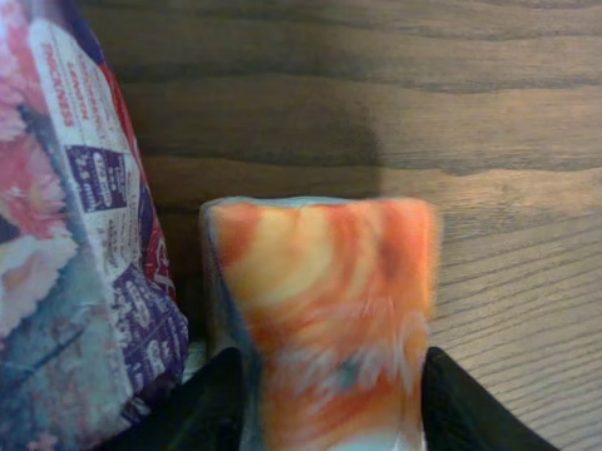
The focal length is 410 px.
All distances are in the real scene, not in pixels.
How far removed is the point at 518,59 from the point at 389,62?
0.155 feet

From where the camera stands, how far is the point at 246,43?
105 mm

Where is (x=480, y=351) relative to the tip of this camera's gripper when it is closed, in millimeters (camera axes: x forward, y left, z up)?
(35, -54, -8)

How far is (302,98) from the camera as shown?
0.11 meters

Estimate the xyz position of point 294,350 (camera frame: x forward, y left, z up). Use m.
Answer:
(0.078, 0.001, -0.024)

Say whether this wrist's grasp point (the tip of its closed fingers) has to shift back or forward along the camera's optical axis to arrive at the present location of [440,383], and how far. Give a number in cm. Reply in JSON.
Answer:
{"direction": "back", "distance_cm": 2.1}

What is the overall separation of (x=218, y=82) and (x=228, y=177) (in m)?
0.02

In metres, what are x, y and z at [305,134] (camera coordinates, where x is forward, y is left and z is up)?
(0.110, -0.001, 0.025)

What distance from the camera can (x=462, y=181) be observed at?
0.408ft

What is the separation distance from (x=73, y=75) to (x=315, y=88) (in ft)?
0.22

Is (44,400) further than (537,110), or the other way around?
(537,110)

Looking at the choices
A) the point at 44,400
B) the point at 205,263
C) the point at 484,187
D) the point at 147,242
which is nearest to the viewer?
the point at 44,400

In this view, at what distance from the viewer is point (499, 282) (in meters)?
0.13

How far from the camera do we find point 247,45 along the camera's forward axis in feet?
0.34

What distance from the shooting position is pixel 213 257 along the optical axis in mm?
83

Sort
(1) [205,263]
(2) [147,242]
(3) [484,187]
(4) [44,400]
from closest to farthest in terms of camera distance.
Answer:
1. (4) [44,400]
2. (2) [147,242]
3. (1) [205,263]
4. (3) [484,187]

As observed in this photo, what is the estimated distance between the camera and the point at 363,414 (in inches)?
3.16

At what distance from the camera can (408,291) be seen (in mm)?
86

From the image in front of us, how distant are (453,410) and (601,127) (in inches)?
5.04

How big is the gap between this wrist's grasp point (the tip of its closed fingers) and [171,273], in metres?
0.04

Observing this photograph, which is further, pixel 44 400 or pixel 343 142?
pixel 343 142

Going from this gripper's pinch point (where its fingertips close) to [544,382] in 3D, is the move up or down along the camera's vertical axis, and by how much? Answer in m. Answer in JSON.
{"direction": "down", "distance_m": 0.022}

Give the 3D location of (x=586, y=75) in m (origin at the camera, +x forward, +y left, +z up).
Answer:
(0.135, -0.100, 0.053)

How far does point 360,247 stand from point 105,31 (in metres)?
0.08

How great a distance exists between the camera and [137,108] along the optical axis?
0.10 metres

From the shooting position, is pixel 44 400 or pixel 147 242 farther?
pixel 147 242
